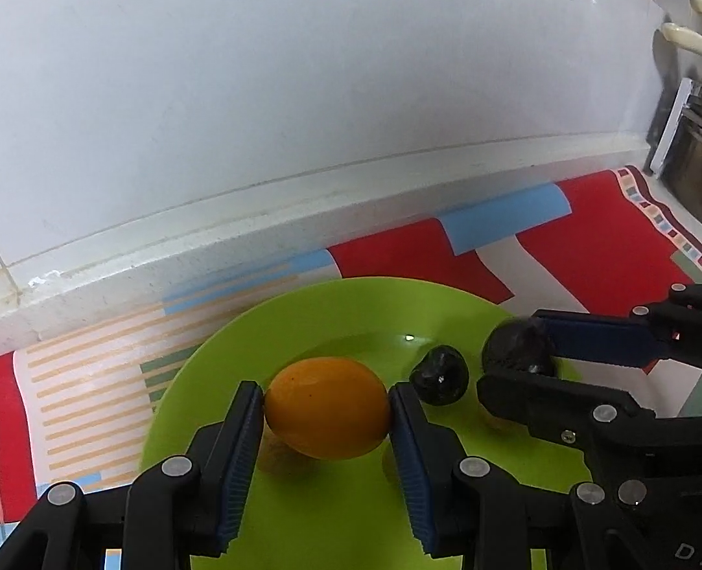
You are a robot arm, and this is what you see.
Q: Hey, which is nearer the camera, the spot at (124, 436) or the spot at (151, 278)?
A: The spot at (124, 436).
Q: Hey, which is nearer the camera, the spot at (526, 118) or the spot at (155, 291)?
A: The spot at (155, 291).
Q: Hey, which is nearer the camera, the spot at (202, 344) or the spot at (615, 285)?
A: The spot at (202, 344).
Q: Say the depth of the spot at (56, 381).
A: 6.7 in.
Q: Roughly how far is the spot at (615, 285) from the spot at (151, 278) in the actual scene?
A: 13.1 in.
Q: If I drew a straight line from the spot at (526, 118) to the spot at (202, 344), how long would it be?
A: 11.9 in.
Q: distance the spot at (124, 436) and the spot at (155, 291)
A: 3.3 in.
